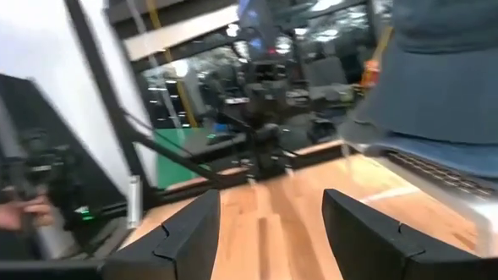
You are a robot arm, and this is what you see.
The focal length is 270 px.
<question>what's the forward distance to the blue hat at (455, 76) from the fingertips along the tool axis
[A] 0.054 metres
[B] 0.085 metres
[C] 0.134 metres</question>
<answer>C</answer>
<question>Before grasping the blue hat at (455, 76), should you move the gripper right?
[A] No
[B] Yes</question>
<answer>B</answer>
